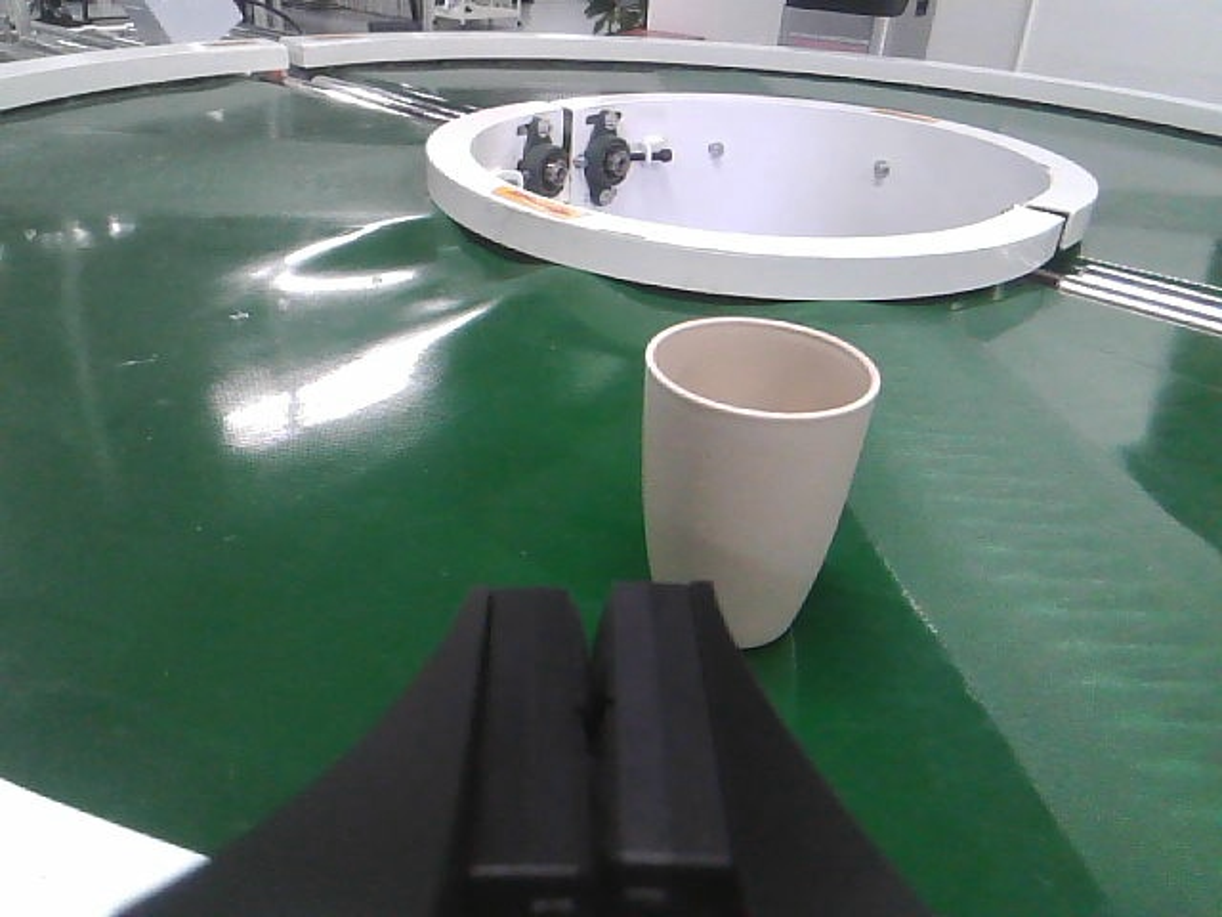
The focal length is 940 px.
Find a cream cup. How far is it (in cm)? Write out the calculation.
Pixel: (755, 480)
Edges: (643, 450), (843, 507)
Size in pixels = √((843 − 643)² + (507 − 450)²) = 208 px
True size ≈ 6.9 cm
Depth = focal length × true size ÷ size in pixels = 940 × 6.9 ÷ 208 = 31.2 cm
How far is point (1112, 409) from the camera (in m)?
0.525
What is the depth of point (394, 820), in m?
0.074
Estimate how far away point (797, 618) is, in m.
0.359
